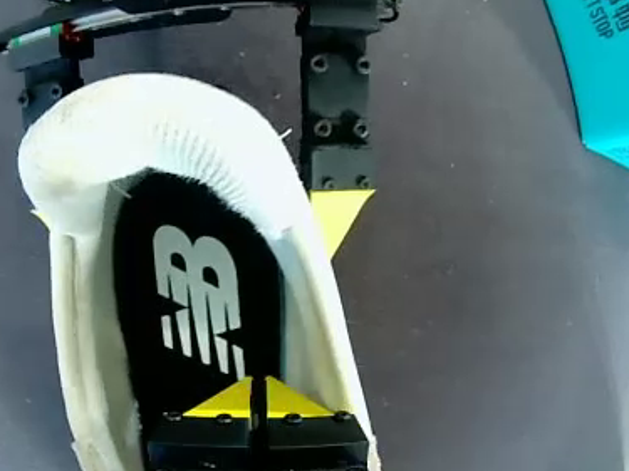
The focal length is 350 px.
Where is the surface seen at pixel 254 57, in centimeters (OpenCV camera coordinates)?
(-2.8, -9.1, 16.2)

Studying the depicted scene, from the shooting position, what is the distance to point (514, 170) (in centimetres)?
19.8

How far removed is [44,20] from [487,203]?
0.227 metres

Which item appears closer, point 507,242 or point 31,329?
point 31,329

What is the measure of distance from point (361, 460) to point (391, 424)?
119 mm

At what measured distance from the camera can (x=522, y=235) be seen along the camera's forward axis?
19.8cm

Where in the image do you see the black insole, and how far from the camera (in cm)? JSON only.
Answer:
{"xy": [195, 290], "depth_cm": 11.0}

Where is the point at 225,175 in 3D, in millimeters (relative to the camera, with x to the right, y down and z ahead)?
(-21, -14, 80)

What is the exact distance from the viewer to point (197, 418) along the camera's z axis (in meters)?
0.081

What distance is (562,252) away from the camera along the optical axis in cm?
20.9

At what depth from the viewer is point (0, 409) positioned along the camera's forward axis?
12.4 cm

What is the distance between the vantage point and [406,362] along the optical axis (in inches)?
6.99

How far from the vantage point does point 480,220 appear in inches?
7.47

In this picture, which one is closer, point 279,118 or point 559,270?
point 279,118

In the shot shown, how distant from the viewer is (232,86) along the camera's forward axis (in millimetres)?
159

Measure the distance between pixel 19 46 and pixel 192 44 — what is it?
9.4 centimetres

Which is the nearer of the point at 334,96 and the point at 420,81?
the point at 334,96

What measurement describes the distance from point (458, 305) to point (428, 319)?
2.1 cm
